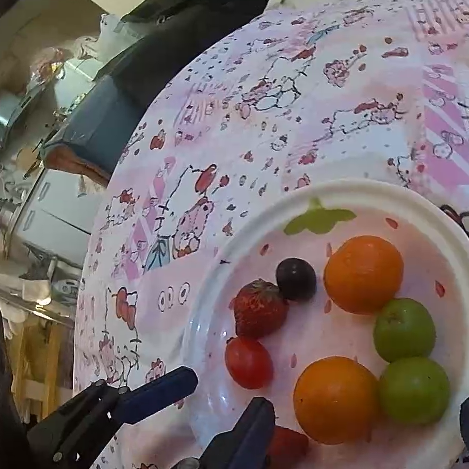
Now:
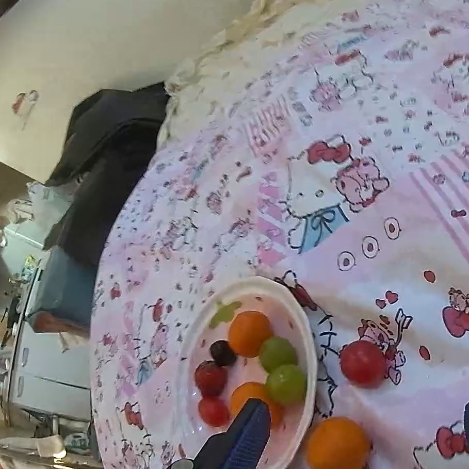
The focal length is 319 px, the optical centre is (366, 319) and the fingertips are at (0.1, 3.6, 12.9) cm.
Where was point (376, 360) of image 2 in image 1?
out of view
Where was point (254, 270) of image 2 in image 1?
[397, 176]
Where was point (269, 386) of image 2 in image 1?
[384, 385]
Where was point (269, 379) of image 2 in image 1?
[388, 374]
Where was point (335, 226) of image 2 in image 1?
out of view
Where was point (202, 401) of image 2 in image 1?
[235, 341]
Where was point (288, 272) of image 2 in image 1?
out of view
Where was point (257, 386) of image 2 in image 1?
[361, 373]
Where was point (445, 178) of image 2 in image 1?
out of view
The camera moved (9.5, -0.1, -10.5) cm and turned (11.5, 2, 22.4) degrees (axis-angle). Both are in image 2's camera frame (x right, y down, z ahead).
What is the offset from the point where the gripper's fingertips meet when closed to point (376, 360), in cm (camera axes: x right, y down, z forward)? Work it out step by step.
Same point in image 1: out of view, so can't triangulate
Depth ≈ 20.6 cm
Right of the camera = (x - centre x) * depth / focal length = (376 - 366) * 20.6 / 319 = 0.6 cm
Down from the camera = (y - centre y) * depth / focal length = (360 - 319) * 20.6 / 319 = 2.6 cm
From the fingertips = (right, down, depth) - fingertips = (0.6, 2.6, 20.6) - (0.1, 3.6, 12.9) = (0.5, -1.0, 7.7) cm
Between the fingers? no
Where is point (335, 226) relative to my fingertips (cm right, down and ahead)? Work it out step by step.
Same point in image 1: out of view, so can't triangulate
Depth ≈ 25.5 cm
Right of the camera ≈ -2.6 cm
Down from the camera ≈ -7.7 cm
From the fingertips = (right, down, depth) - fingertips = (-2.6, -7.7, 25.5) - (0.1, 3.6, 12.9) = (-2.7, -11.3, 12.6) cm
Between the fingers? no
